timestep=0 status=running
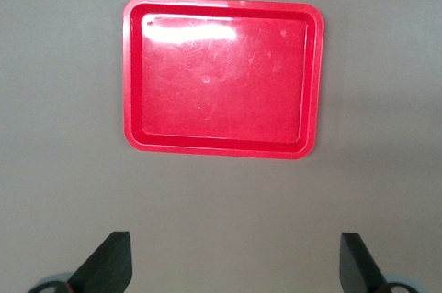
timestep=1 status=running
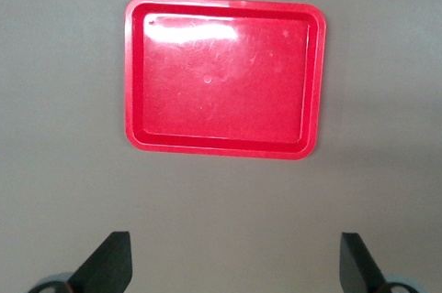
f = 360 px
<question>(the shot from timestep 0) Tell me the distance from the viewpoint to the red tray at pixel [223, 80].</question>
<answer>63.2 cm</answer>
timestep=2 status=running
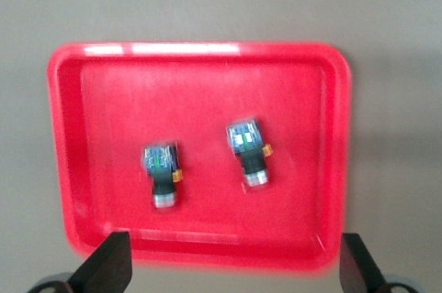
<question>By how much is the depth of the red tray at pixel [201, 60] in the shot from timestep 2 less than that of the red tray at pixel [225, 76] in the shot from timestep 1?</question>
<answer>22.9 cm</answer>
